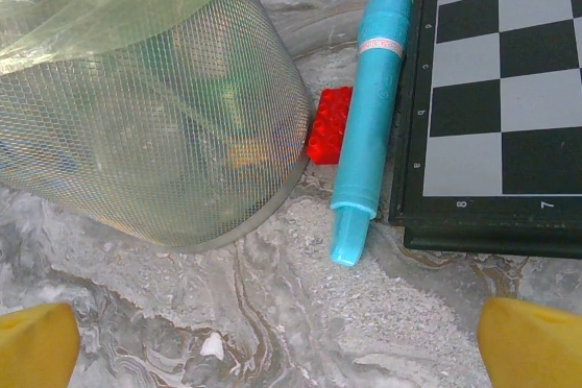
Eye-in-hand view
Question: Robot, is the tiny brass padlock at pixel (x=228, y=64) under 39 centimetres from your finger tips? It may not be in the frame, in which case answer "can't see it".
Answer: can't see it

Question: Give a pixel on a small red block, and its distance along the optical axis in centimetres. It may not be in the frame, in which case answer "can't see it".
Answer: (x=329, y=125), 32.6 centimetres

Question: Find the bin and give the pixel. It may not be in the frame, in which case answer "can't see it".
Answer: (x=127, y=104)

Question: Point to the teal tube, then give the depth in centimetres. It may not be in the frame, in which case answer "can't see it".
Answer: (x=367, y=115), 29.6 centimetres

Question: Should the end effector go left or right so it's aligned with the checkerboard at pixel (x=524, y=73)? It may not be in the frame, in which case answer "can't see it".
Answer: right

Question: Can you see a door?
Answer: Nope

